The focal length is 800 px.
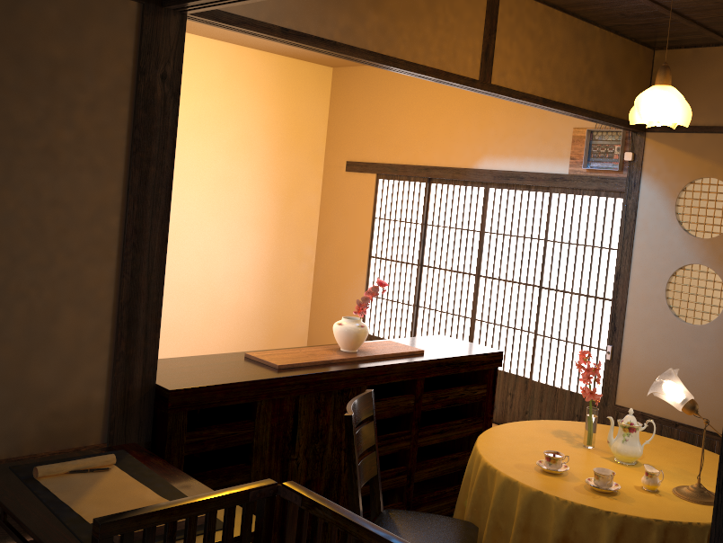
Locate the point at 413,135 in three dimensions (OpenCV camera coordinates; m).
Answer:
(0.48, -1.27, 7.35)

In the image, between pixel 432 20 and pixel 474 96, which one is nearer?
pixel 432 20

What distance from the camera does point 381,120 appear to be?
25.1 feet

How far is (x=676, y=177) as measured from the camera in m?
5.53

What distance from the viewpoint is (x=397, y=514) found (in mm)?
3409

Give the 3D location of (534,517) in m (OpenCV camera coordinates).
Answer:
(0.70, 0.98, 3.24)

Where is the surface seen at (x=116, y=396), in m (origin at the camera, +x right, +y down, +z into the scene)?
(-0.95, 0.48, 3.12)

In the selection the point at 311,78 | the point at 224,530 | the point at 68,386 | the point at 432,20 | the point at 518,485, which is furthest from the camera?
the point at 311,78

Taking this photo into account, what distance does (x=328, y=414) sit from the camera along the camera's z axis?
3.79m

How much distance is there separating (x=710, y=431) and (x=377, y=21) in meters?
3.59

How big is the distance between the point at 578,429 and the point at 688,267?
3.08 metres

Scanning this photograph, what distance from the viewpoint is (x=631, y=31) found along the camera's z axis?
17.0ft

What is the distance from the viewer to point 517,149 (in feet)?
21.3

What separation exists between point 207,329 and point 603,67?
4.32 meters

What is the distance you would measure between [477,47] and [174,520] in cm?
307

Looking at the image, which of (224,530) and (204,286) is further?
(204,286)

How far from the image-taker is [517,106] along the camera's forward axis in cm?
650

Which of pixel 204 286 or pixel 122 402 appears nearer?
pixel 122 402

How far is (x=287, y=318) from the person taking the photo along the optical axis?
27.0 feet

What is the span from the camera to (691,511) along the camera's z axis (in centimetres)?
315

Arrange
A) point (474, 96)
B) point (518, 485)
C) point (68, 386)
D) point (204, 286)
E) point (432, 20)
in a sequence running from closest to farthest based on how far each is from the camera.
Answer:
1. point (68, 386)
2. point (518, 485)
3. point (432, 20)
4. point (474, 96)
5. point (204, 286)

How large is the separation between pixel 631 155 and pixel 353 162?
3.02 metres

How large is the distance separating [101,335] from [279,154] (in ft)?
16.5
